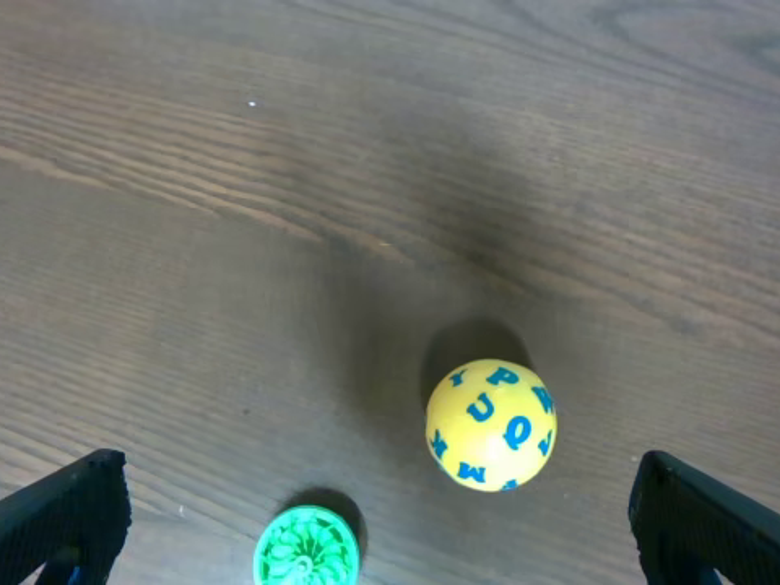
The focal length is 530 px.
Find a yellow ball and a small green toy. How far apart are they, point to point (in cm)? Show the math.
Yellow ball: at (489, 407), depth ≈ 24.4 cm
Small green toy: at (306, 554), depth ≈ 25.6 cm
Gap across the image ≈ 11.4 cm
Depth gap = 25.6 − 24.4 = 1.2 cm
Total distance = √(gap across the image² + depth gap²) = √(11.4² + 1.2²) = 11.5 cm
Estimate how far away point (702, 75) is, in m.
0.39
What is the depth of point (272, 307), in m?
0.33
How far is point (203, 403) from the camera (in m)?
0.31
